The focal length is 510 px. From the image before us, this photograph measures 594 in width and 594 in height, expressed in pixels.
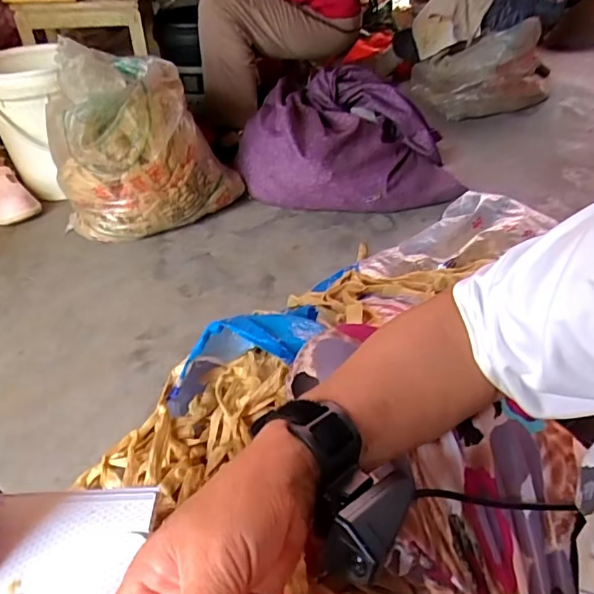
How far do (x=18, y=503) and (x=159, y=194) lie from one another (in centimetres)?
93.9

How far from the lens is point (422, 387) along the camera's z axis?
325 millimetres

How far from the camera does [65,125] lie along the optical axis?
3.703 ft

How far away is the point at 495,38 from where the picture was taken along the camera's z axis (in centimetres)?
196.6

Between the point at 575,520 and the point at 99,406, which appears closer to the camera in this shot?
the point at 575,520

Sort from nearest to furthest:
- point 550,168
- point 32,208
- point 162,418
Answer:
point 162,418, point 32,208, point 550,168

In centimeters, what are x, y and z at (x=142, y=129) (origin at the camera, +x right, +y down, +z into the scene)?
(-35.4, -38.4, 116.9)

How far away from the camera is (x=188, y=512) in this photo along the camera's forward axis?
0.783ft

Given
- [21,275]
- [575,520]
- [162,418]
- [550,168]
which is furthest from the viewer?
[550,168]

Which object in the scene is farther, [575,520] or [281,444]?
[575,520]

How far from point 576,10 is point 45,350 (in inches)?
92.67

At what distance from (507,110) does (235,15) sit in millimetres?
1058

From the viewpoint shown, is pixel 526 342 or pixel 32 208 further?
pixel 32 208

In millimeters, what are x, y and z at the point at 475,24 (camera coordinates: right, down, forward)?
(713, -1089, 2038)

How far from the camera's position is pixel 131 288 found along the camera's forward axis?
1160 mm

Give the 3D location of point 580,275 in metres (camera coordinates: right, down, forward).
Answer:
(0.149, -0.011, 0.268)

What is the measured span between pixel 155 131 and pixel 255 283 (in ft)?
1.38

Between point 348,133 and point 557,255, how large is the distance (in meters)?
1.12

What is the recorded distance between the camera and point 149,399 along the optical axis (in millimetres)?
909

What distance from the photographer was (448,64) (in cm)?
199.4

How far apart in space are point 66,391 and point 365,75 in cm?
115.9

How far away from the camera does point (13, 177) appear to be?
1410mm

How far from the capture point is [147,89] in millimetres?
1202
